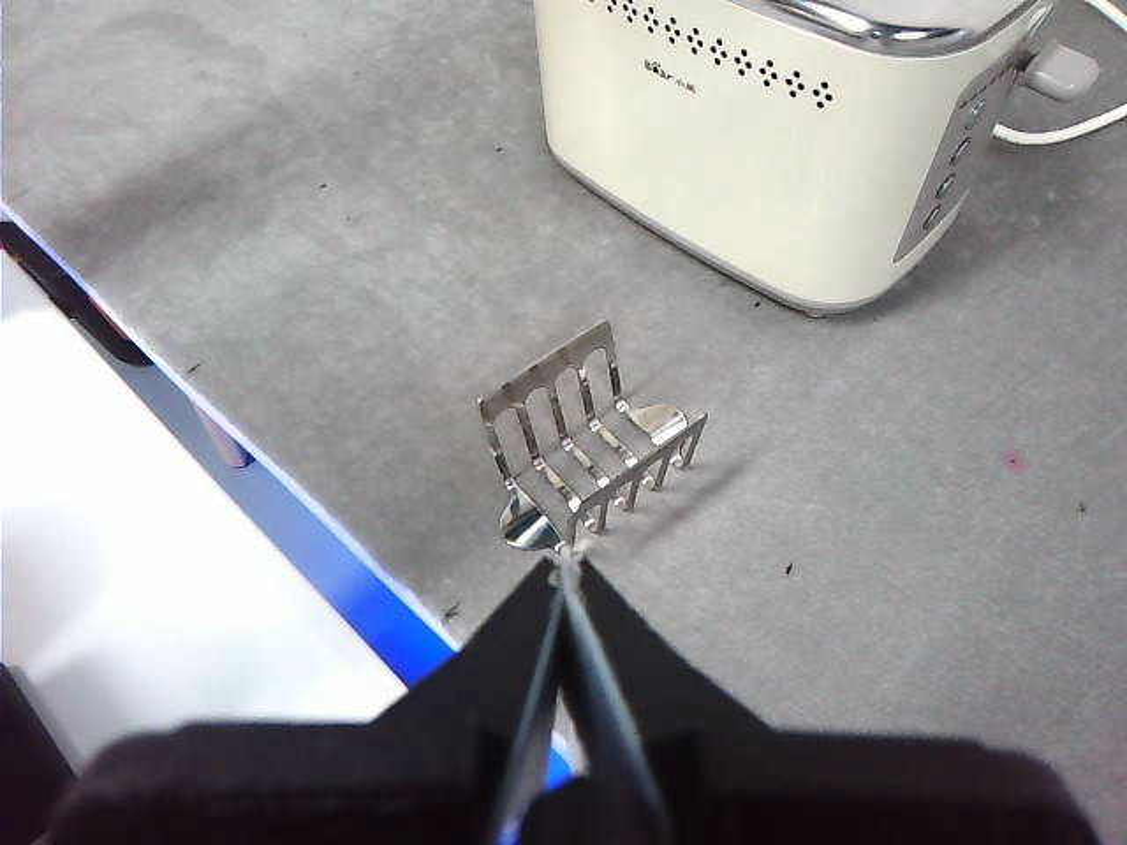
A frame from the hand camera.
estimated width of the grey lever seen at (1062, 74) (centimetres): 2.8
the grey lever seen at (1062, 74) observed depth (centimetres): 35.6
